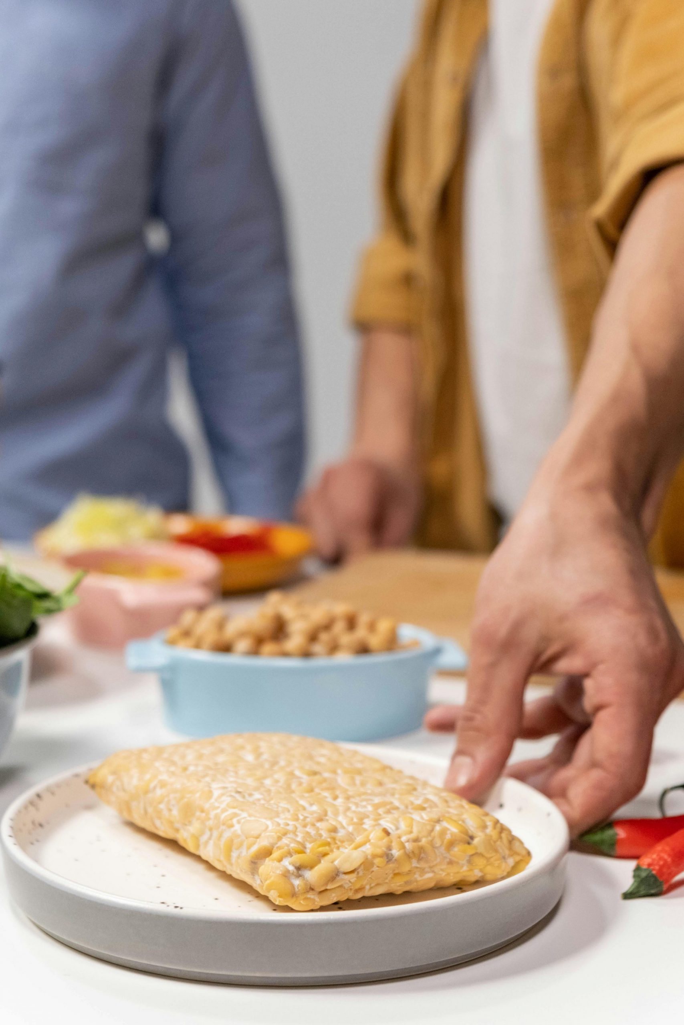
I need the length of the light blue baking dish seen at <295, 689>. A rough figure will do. 16 centimeters
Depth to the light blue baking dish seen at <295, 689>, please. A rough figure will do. 82 centimeters
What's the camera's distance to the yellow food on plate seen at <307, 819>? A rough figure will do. 65 centimeters
